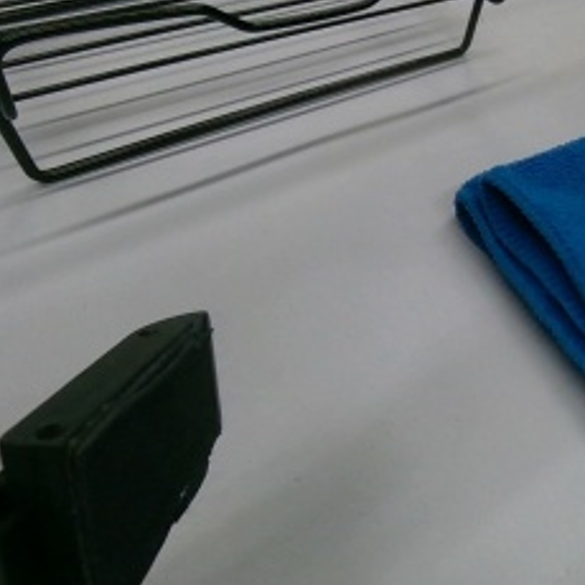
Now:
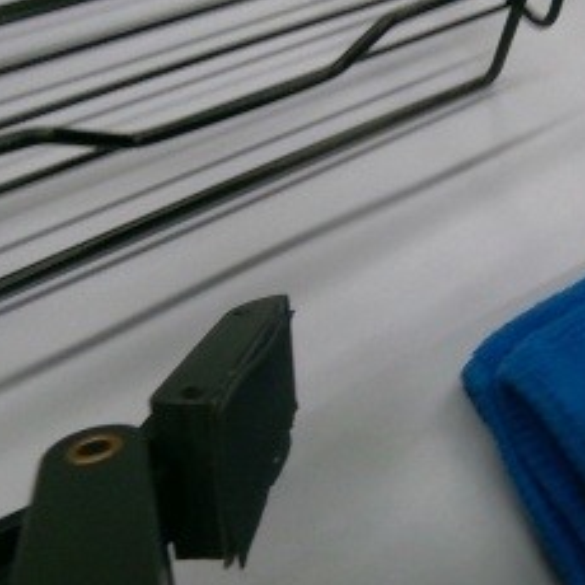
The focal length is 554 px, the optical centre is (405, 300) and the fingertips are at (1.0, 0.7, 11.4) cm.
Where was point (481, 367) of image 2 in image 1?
[468, 189]
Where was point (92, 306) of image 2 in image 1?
[189, 168]
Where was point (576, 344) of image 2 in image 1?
[530, 172]
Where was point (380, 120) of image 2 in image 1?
[384, 70]
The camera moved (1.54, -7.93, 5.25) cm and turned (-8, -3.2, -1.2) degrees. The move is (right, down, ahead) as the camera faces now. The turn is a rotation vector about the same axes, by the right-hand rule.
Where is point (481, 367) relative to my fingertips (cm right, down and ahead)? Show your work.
Same point in image 1: (468, 189)
Lens distortion: small
Without the rotation = (468, 189) rotated by (8, 3.2, 1.2) degrees = (506, 106)
Shift in y = 106 - 367 = -261 px
Pixels from centre = 106 - 300 = -194 px
Depth = (focal length · move down - pixels from centre · move ahead) / shift = (554 · (-7.93) - (-194) · 5.25) / (-261) = (-4393.22 - (-1018.5)) / (-261) = -3374.72 / (-261) = 12.9 cm
Right of the camera = (x - centre x) · depth / focal length = (481 - 405) · 12.9 / 554 = 1.8 cm
Down from the camera = (y - centre y) · depth / focal length = (367 - 300) · 12.9 / 554 = 1.6 cm
From the fingertips = (right, down, depth) - fingertips = (1.8, 1.6, 12.9) - (1.0, 0.7, 11.4) = (0.8, 0.9, 1.5) cm
If I closed now, would that point be between the fingertips? maybe
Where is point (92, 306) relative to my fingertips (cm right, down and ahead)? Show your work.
Same point in image 1: (189, 168)
Lens distortion: small
Without the rotation = (189, 168) rotated by (8, 3.2, 1.2) degrees = (219, 82)
Shift in y = 82 - 306 = -224 px
Pixels from centre = 82 - 300 = -218 px
Depth = (focal length · move down - pixels from centre · move ahead) / shift = (554 · (-7.93) - (-218) · 5.25) / (-224) = (-4393.22 - (-1144.5)) / (-224) = -3248.72 / (-224) = 14.5 cm
Right of the camera = (x - centre x) · depth / focal length = (92 - 405) · 14.5 / 554 = -8.2 cm
Down from the camera = (y - centre y) · depth / focal length = (306 - 300) · 14.5 / 554 = 0.2 cm
From the fingertips = (right, down, depth) - fingertips = (-8.2, 0.2, 14.5) - (1.0, 0.7, 11.4) = (-9.2, -0.5, 3.1) cm
If I closed now, would that point be between the fingertips? no
